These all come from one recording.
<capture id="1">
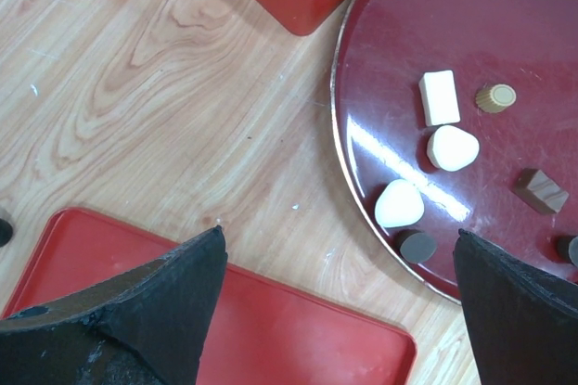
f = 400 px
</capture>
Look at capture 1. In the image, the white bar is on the right.
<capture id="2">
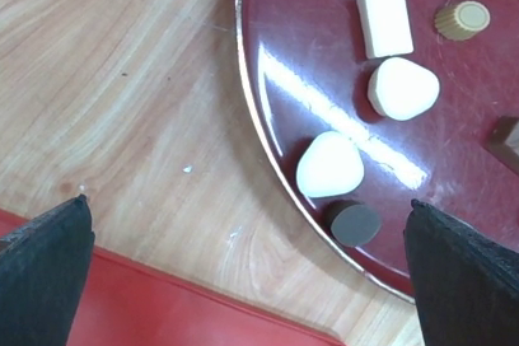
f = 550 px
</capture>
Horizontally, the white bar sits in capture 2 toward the right.
